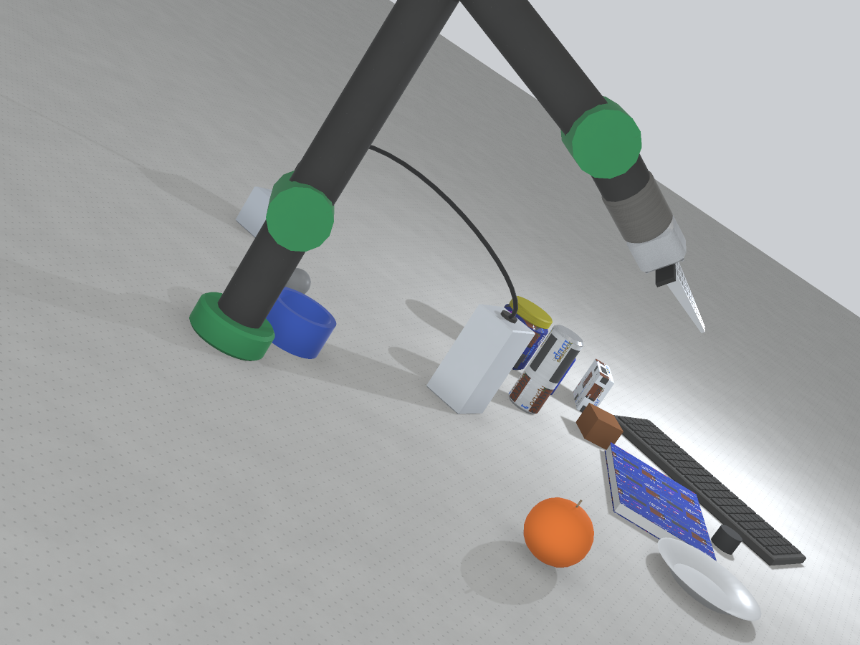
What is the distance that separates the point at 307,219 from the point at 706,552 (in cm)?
75.4

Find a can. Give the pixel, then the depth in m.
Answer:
(545, 369), 1.934 m

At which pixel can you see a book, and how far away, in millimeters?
(655,501), 1876 millimeters

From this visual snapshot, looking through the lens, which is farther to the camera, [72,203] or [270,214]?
[72,203]

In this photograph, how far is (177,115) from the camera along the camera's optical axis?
2.341 m

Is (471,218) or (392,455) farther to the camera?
(471,218)

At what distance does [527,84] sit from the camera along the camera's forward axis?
56.34 inches

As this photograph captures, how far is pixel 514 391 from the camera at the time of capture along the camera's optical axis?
6.433 ft

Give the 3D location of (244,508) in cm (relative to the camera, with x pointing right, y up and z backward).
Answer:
(-17.4, -17.4, -122.4)

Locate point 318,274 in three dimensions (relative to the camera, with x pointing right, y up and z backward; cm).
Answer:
(-16.9, 7.3, -198.5)

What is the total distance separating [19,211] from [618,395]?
3.864 feet

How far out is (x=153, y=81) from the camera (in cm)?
245.9

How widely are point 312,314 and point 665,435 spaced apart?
2.574 ft

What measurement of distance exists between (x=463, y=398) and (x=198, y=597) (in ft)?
2.523

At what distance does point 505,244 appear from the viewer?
2963mm

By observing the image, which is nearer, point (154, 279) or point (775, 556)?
point (154, 279)

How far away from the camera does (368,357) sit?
178.3 centimetres

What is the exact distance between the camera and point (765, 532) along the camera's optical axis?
2047 millimetres

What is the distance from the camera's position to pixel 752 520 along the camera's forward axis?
206.4 centimetres
